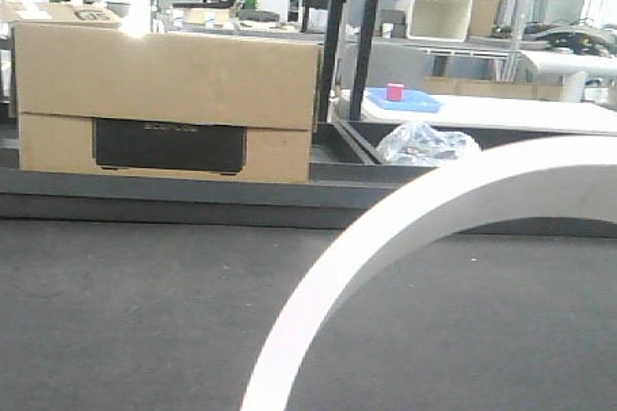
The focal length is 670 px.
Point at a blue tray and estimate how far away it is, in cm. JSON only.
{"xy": [415, 101], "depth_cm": 245.2}
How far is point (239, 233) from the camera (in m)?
1.078
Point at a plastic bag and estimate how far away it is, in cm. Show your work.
Location: (415, 143)
Edge pixels: (379, 144), (476, 144)
Size in pixels = 476 − 379 = 97 px
Real size ≈ 25.9 cm
Distance = focal length × real size / size in pixels = 670 × 25.9 / 97 = 178.9 cm
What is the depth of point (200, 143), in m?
1.071
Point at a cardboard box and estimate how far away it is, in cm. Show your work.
Location: (186, 105)
Edge pixels: (18, 95), (312, 112)
Size in pixels = √((312 − 18)² + (112 − 95)²) = 294 px
Real size ≈ 44.9 cm
Distance = focal length × real size / size in pixels = 670 × 44.9 / 294 = 102.3 cm
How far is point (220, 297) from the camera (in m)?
0.875
